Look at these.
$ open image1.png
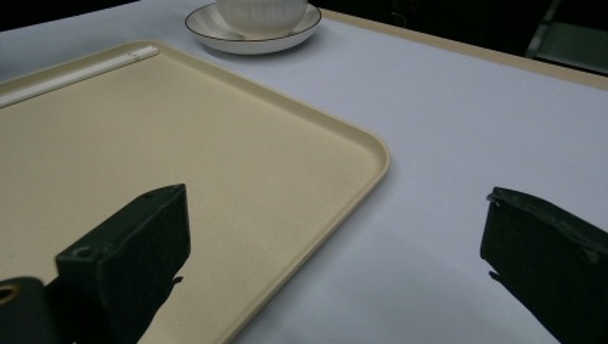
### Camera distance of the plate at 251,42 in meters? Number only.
0.363

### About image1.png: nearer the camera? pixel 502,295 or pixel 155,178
pixel 502,295

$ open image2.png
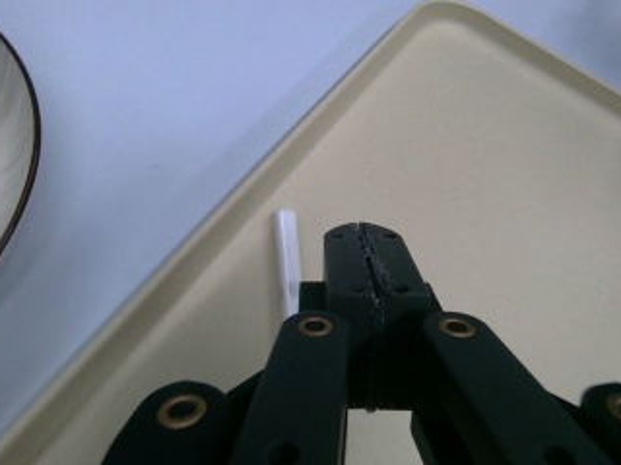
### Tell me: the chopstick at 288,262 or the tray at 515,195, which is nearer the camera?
chopstick

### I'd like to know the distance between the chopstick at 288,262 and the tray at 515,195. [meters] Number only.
0.114

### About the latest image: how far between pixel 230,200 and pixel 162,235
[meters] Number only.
0.028

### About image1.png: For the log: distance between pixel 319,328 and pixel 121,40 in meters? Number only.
0.468

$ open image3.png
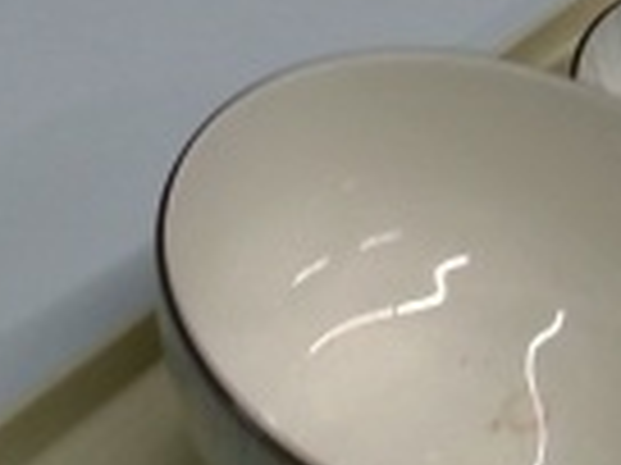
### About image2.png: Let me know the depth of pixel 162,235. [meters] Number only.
0.156

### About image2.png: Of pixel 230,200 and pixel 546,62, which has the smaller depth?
pixel 230,200

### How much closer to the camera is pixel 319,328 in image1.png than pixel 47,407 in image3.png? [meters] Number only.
0.049

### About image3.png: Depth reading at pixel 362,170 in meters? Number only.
0.222

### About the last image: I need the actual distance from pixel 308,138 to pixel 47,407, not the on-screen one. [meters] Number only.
0.081

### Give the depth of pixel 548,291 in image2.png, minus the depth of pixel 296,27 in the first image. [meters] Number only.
-0.228

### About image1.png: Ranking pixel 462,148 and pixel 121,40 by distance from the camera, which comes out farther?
pixel 121,40

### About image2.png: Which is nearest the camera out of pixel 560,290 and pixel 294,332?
pixel 294,332

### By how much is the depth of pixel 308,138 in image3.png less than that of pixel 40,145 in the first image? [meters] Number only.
0.055

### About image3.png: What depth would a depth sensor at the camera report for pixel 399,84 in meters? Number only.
0.221

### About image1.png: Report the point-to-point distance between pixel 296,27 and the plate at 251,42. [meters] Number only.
0.073

